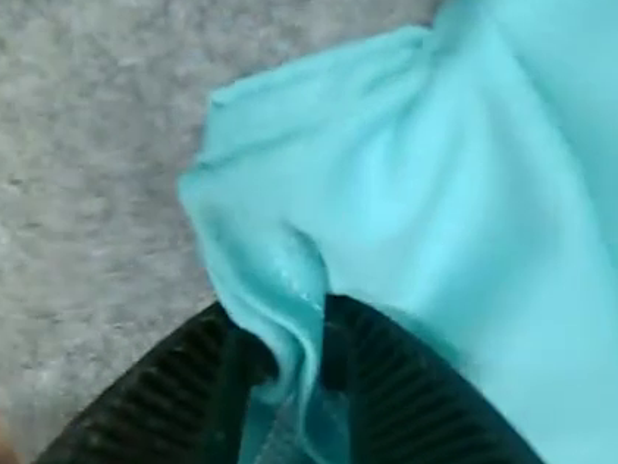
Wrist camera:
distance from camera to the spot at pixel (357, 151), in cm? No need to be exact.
9
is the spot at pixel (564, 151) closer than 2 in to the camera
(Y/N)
N
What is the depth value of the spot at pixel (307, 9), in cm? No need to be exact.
8
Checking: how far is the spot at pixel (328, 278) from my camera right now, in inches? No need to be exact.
4
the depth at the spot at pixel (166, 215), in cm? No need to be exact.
11
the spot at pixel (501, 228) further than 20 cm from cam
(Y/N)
N
